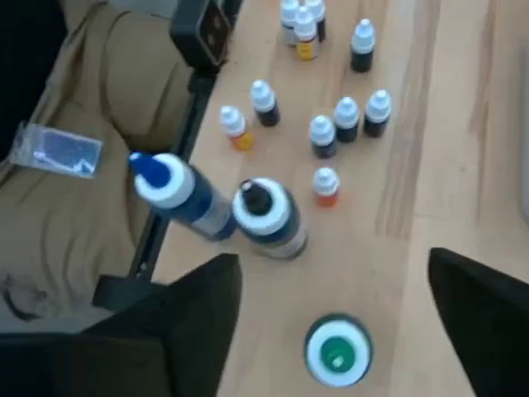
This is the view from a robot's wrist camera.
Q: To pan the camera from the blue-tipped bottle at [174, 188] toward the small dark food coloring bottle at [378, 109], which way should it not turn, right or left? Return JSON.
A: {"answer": "left"}
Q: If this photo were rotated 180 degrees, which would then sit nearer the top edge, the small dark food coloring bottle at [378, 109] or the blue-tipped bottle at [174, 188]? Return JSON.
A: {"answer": "the blue-tipped bottle"}
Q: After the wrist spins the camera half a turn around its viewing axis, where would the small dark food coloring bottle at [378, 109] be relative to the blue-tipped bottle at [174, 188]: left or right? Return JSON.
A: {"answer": "left"}
